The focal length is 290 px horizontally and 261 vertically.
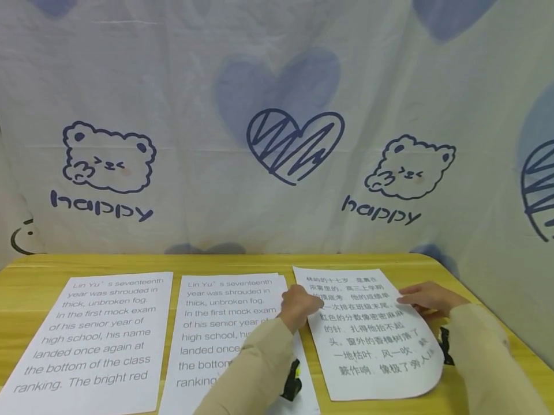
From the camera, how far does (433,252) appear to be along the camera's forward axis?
802mm

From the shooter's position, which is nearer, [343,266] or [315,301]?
[315,301]

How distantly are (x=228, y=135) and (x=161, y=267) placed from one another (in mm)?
360

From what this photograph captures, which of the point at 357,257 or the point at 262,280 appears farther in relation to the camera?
the point at 357,257

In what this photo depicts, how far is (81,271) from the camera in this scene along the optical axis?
1.976 ft

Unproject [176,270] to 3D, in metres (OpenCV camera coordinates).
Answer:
(-0.225, 0.156, 0.632)

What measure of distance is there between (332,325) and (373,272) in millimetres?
205

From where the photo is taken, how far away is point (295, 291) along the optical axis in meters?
0.485

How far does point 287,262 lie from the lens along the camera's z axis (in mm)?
695

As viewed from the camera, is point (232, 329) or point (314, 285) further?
point (314, 285)

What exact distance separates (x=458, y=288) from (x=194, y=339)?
1.921 feet

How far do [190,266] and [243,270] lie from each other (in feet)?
0.400

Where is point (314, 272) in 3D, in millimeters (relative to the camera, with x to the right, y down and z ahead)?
(84, 164, 670)

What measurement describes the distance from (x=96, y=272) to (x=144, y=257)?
10.4 cm

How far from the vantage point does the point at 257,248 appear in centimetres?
70.7

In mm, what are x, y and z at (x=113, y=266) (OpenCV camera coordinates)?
(-370, 149, 626)

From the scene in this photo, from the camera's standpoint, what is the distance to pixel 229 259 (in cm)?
68.6

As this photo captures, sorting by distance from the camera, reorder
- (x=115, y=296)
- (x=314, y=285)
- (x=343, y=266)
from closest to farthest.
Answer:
(x=115, y=296)
(x=314, y=285)
(x=343, y=266)

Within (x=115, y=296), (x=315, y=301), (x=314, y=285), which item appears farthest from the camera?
(x=314, y=285)

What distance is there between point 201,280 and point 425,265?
54.2cm

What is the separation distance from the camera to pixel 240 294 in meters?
0.585

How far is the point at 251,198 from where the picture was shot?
62.5 centimetres

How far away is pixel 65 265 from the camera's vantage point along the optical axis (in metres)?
0.607
